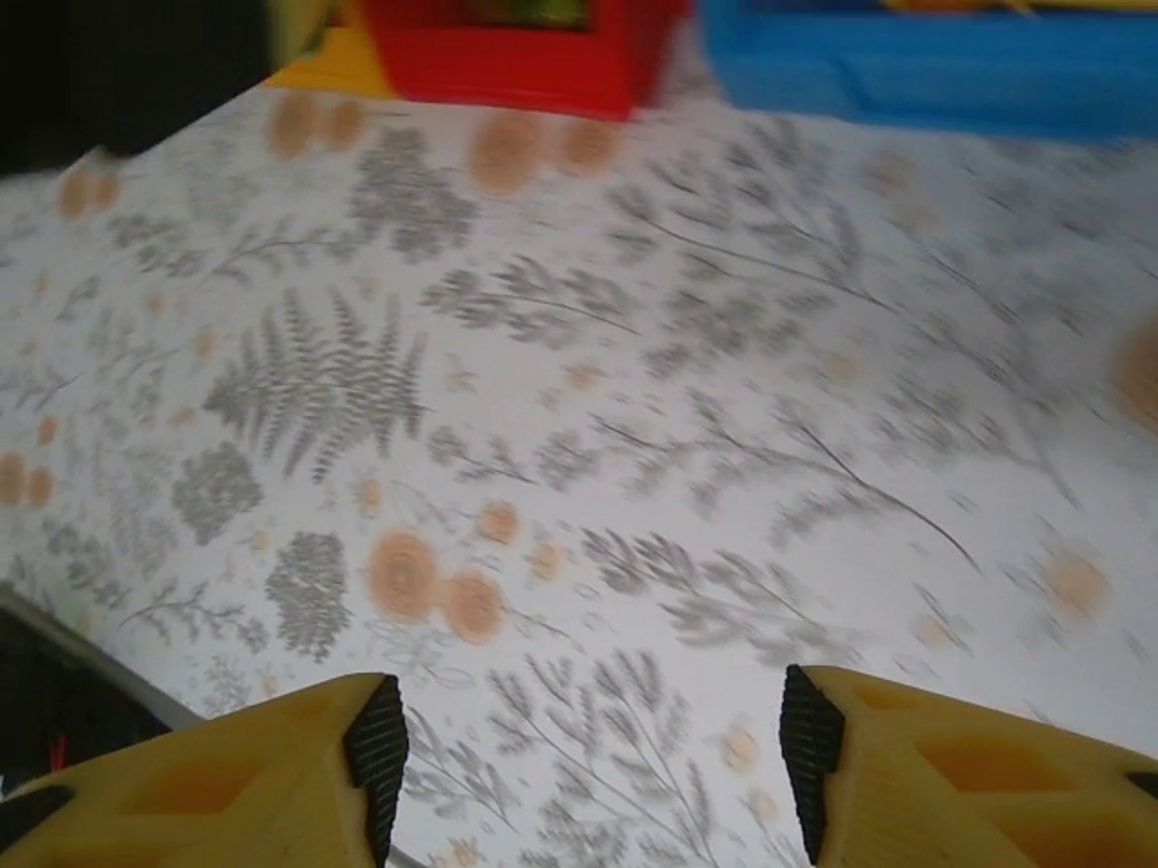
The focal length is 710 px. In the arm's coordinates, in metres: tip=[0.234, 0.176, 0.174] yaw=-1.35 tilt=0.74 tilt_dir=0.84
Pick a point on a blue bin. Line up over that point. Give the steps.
Blue bin: at (1052, 73)
Where the gripper would land: (816, 599)
Offset right in the image ≈ 0.074 m
Offset up in the image ≈ 0.132 m
Image right, in the arm's axes = (cos(yaw), sin(yaw)) = (cos(-1.35), sin(-1.35)) = (0.219, -0.976)
Image up, in the arm's axes = (-sin(yaw), cos(yaw)) = (0.976, 0.219)
Move = offset right × image right + offset up × image up = 0.074 × (0.219, -0.976) + 0.132 × (0.976, 0.219) = (0.145, -0.043) m
Goal = tip + move = (0.234, 0.176) + (0.145, -0.043) = (0.379, 0.133) m
Distance to move = √(0.145² + (-0.043)²) = 0.151 m
Already lined up (within 0.02 m)? 0.151 ≥ 0.02, so no
